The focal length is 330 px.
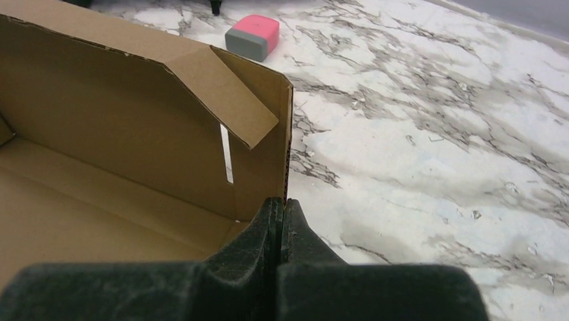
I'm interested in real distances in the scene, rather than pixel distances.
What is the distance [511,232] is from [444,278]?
24.7 centimetres

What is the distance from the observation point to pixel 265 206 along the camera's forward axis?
132mm

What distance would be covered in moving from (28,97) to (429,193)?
11.14 inches

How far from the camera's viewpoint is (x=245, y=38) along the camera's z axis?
12.81 inches

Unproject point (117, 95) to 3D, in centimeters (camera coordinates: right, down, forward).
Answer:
(-8.8, -3.4, 17.6)

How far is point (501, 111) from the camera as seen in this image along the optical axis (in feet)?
0.997

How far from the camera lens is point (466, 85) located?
0.326 meters

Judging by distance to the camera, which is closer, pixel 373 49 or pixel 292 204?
pixel 292 204

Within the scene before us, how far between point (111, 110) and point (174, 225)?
0.274 ft

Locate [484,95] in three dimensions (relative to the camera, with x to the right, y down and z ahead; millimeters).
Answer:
(198, -64, 317)

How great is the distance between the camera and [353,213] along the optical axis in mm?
234

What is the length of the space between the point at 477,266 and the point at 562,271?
0.058m

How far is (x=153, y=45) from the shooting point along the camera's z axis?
0.414 ft

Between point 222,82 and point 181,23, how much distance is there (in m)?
0.295

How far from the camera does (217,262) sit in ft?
0.261

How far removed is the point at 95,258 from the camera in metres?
0.210

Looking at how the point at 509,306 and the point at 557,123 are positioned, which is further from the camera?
the point at 557,123

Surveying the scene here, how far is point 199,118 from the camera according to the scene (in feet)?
0.538

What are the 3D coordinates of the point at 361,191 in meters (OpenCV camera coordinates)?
(0.058, 0.023, 0.246)

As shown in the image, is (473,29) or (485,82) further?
(473,29)

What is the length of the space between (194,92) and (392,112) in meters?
0.223

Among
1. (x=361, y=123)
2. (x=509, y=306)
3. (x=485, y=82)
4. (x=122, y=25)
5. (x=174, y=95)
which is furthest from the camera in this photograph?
(x=485, y=82)

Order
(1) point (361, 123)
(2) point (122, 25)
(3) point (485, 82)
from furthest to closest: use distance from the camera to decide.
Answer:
(3) point (485, 82), (1) point (361, 123), (2) point (122, 25)
